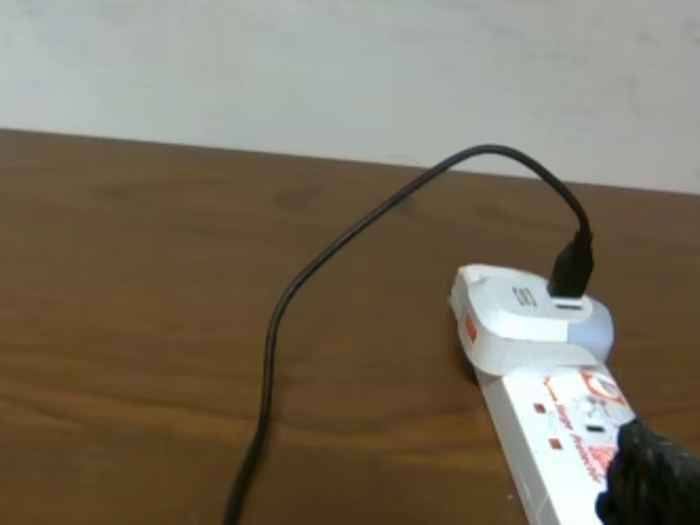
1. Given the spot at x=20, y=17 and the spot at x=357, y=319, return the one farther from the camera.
spot at x=20, y=17
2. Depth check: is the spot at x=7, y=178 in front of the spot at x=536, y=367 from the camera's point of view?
no
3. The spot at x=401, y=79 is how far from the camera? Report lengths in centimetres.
56.4
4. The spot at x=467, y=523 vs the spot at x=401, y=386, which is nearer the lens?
spot at x=467, y=523
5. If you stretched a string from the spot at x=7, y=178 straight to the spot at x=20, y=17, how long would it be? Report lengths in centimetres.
13.6
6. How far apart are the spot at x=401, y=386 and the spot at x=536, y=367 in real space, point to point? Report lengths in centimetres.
6.7
